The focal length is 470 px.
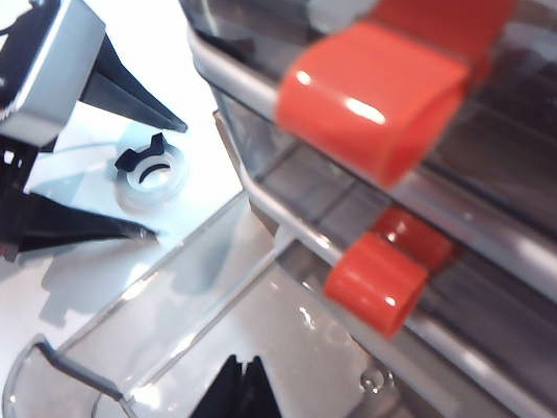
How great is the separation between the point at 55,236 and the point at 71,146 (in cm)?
11.8

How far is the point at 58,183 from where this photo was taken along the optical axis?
0.353m

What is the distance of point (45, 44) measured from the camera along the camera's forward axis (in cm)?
20.4

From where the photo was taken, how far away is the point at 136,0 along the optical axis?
47.3 cm

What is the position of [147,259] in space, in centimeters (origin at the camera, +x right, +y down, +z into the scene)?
(-8.2, 3.1, 30.2)

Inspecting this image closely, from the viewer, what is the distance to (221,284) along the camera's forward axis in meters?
0.283

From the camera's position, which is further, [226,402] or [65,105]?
[65,105]

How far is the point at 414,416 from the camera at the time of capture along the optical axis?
0.226m

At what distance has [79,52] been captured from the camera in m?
0.217

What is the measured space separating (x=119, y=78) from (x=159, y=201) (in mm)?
84

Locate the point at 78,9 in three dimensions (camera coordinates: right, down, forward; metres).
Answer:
(-0.091, -0.090, 0.215)

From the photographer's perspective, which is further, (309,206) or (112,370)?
(112,370)

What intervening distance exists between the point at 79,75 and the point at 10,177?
0.081 metres

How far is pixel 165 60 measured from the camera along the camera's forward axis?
41.0cm

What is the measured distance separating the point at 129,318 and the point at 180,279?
1.40 inches

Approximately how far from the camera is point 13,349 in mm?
285

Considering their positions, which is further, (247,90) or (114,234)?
(114,234)

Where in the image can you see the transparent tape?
(154, 175)
